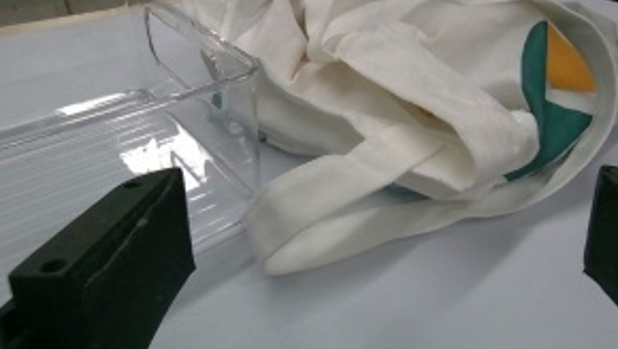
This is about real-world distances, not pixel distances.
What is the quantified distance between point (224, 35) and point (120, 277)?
0.759 feet

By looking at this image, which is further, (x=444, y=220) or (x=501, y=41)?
(x=501, y=41)

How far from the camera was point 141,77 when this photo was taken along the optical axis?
30.8 centimetres

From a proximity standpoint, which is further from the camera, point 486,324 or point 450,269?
point 450,269

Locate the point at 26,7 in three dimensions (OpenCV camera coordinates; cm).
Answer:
(-14.7, -8.8, 24.9)

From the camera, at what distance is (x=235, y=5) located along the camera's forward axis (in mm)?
283

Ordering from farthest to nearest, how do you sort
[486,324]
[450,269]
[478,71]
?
1. [478,71]
2. [450,269]
3. [486,324]

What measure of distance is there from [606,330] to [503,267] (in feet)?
0.151

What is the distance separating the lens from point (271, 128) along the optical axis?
25.3cm

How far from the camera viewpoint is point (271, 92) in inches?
9.65

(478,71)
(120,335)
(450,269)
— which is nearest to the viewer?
(120,335)

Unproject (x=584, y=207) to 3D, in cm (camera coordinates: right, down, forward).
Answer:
(14.7, 1.8, 23.7)

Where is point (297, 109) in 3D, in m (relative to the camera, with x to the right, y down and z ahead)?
(-0.006, -0.034, 0.242)

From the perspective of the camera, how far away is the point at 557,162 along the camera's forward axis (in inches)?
9.37

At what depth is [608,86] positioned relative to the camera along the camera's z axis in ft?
0.791

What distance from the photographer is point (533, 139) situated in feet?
0.653

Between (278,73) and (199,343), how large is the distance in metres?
0.153

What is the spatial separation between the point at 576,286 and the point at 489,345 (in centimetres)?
5.6

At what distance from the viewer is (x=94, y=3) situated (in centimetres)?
26.5

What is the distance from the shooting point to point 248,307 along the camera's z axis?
0.189 m

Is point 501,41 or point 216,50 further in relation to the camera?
point 501,41

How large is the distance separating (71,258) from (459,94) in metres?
0.178

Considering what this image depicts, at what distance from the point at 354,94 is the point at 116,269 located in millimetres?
182
